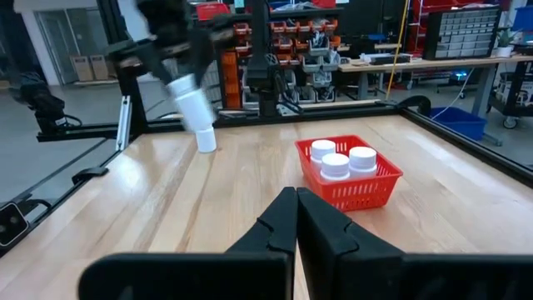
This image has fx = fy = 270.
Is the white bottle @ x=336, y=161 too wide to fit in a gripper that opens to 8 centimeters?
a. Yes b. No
b.
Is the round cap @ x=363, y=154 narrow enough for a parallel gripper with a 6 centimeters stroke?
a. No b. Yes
b.
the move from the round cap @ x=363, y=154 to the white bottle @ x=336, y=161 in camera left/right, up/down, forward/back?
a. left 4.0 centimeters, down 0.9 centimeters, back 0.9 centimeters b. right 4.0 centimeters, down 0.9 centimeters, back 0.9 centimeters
a.
